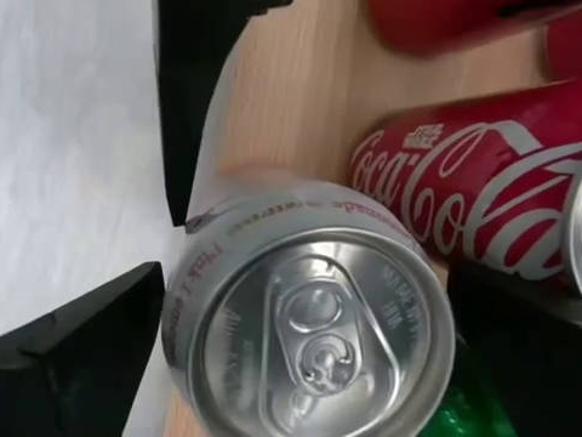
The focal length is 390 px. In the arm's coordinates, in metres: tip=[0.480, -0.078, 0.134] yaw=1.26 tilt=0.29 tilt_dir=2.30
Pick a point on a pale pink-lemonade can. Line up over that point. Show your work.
Pale pink-lemonade can: pixel (304, 318)
Spot straight below the gripper: (305, 286)
Gap right in the picture ≈ -0.006 m
Gap up in the picture ≈ 0.000 m
Picture right, in the arm's axes = (cos(yaw), sin(yaw)) = (cos(1.26), sin(1.26)) = (0.306, 0.952)
Picture up, in the arm's axes = (-sin(yaw), cos(yaw)) = (-0.952, 0.306)
Move = gap right × picture right + gap up × picture up = -0.006 × (0.306, 0.952) + 0.000 × (-0.952, 0.306) = (-0.002, -0.006) m
New position = tip + move = (0.480, -0.078) + (-0.002, -0.006) = (0.478, -0.084) m
Length of the move = √((-0.002)² + (-0.006)²) = 0.006 m
Lined up before moving (within 0.02 m)? 0.006 < 0.02, so yes
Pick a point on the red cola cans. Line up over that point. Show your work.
Red cola cans: pixel (486, 171)
Spot straight below the gripper: (305, 286)
Gap right in the picture ≈ 0.043 m
Gap up in the picture ≈ 0.032 m
Picture right, in the arm's axes = (cos(yaw), sin(yaw)) = (cos(1.26), sin(1.26)) = (0.306, 0.952)
Picture up, in the arm's axes = (-sin(yaw), cos(yaw)) = (-0.952, 0.306)
Move = gap right × picture right + gap up × picture up = 0.043 × (0.306, 0.952) + 0.032 × (-0.952, 0.306) = (-0.017, 0.051) m
New position = tip + move = (0.480, -0.078) + (-0.017, 0.051) = (0.463, -0.027) m
Length of the move = √((-0.017)² + 0.051²) = 0.054 m
Lined up before moving (within 0.02 m)? 0.054 ≥ 0.02, so no
